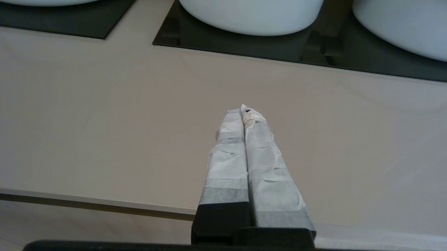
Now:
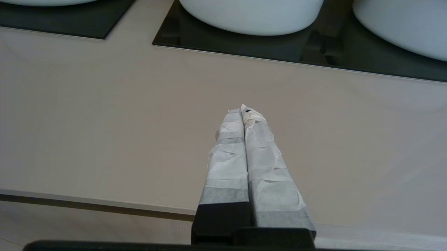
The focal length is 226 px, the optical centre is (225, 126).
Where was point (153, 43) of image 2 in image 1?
[153, 43]
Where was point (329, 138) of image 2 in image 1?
[329, 138]
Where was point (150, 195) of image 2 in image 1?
[150, 195]
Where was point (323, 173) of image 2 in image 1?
[322, 173]
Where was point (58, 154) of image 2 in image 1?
[59, 154]
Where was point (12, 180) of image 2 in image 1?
[13, 180]
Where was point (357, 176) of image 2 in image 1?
[356, 176]
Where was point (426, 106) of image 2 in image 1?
[425, 106]
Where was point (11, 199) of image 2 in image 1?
[12, 199]
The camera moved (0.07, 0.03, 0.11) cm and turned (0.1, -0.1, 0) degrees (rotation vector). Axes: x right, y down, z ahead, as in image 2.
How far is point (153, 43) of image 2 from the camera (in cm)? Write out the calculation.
In image 1: (153, 43)
Lens distortion: small
With the camera's turn undone = (153, 43) rotated by (-0.1, 0.1, 0) degrees = (153, 43)
Disparity in x = 153 - 153 = 0 px, too small to triangulate
Estimated depth ≈ 38.0 cm
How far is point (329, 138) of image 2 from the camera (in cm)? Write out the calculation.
In image 1: (329, 138)
Lens distortion: small
With the camera's turn undone = (329, 138) rotated by (-0.1, 0.1, 0) degrees = (329, 138)
Disparity in x = 329 - 329 = 0 px, too small to triangulate
Estimated depth ≈ 29.1 cm
